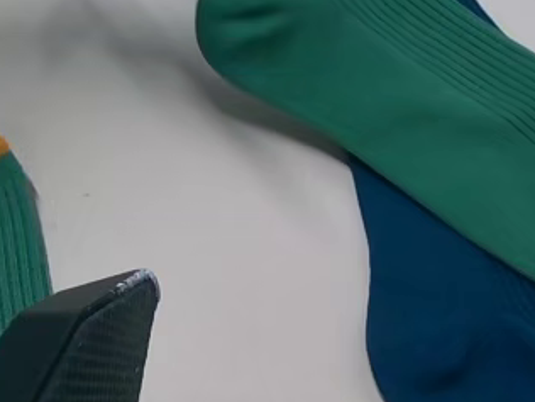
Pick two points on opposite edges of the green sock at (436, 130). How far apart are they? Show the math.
True size ≈ 7.8 cm
Edge pixels: (395, 183), (508, 39)
Size in the image = sqrt((508 - 395)^2 + (183 - 39)^2) = 183 px
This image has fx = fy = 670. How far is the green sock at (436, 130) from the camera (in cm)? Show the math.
Distance from the camera = focal length * true size / size in the image = 670 * 7.8 / 183 = 28.6 cm
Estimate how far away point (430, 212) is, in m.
0.26
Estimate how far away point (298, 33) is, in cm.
27.7
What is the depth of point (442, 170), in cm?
26.5
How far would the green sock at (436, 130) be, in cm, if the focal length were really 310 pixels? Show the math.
Distance from the camera = focal length * true size / size in the image = 310 * 7.8 / 183 = 13.2 cm
